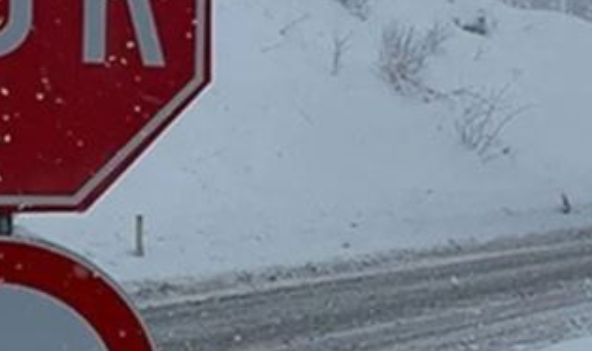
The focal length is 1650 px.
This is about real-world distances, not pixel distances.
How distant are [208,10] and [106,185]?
12.6 inches

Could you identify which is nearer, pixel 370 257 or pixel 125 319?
pixel 125 319

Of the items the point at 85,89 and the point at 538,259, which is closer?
the point at 85,89

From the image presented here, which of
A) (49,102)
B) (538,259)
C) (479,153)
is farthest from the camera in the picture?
(479,153)

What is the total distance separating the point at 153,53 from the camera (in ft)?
7.98

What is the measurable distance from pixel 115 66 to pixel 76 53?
7 centimetres

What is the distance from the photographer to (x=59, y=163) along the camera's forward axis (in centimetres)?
239

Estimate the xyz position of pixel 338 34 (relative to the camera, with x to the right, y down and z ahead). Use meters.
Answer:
(0.89, -2.94, 34.63)

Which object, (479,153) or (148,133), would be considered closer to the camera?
(148,133)

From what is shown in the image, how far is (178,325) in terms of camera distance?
47.0ft

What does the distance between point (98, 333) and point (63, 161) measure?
0.26 metres

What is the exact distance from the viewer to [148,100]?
2442mm

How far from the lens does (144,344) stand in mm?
2478

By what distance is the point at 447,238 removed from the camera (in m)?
24.4

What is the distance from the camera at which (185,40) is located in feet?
8.08

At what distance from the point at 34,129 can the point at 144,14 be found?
23 cm

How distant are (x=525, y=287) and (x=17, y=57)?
15.2 metres

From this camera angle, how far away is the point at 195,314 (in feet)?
49.6

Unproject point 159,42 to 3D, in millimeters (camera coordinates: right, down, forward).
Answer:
(-201, -195, 2436)

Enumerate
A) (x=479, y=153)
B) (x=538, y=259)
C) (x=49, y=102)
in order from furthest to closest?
(x=479, y=153)
(x=538, y=259)
(x=49, y=102)

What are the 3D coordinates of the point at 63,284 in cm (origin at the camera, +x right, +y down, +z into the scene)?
(-34, 16, 241)

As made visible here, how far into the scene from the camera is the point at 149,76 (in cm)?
244

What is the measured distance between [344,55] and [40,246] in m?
31.7
